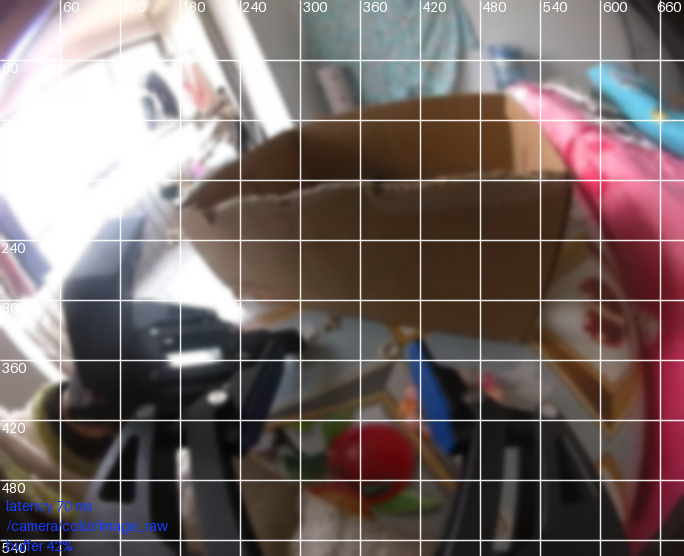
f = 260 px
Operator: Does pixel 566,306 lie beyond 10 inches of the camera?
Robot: No.
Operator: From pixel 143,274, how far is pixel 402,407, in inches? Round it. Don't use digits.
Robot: One hundred one inches.
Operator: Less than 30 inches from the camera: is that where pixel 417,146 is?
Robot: Yes.
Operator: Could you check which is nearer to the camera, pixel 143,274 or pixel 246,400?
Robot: Pixel 246,400.
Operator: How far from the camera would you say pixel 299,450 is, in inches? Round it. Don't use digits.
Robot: Five inches.
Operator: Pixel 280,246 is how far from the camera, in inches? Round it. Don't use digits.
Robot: Seven inches.
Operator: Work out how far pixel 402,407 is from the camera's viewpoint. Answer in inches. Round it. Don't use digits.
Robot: Five inches.
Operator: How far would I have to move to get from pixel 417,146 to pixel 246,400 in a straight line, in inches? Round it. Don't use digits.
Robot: Twelve inches.
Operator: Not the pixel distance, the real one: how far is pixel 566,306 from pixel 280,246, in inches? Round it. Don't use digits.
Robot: Eight inches.
